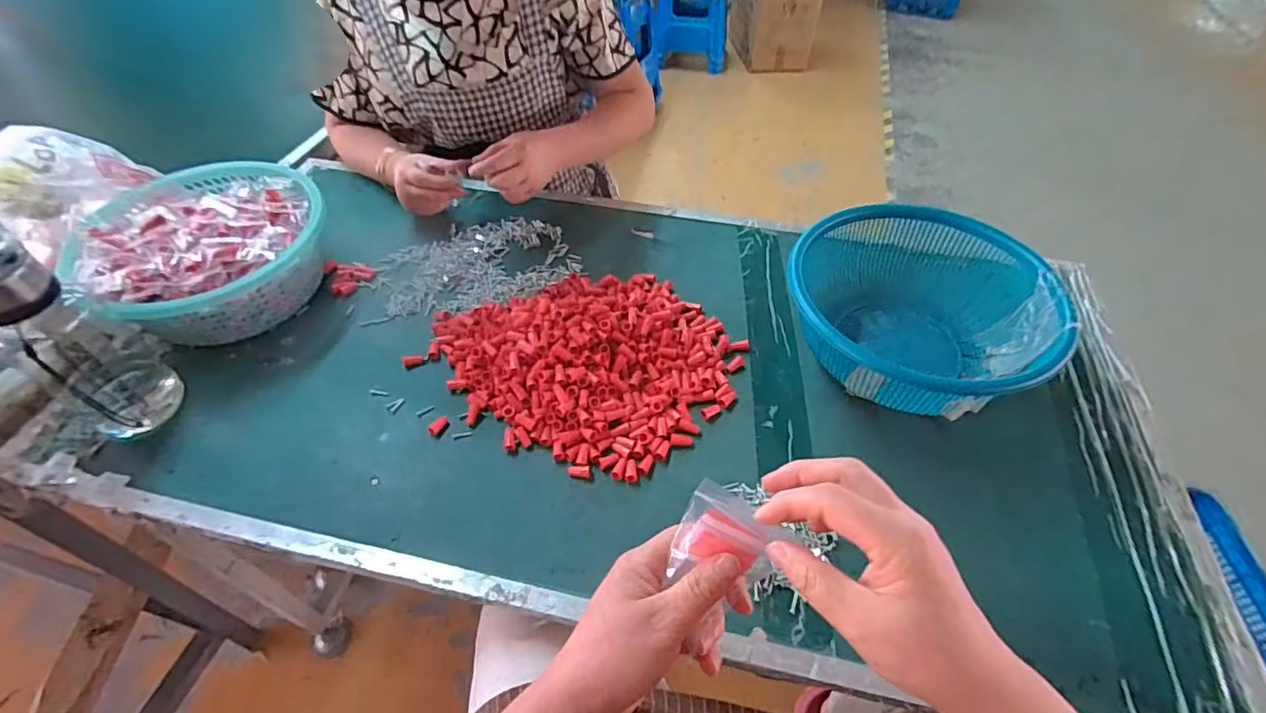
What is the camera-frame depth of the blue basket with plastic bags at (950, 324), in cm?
66.1
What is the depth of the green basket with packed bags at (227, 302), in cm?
71.8
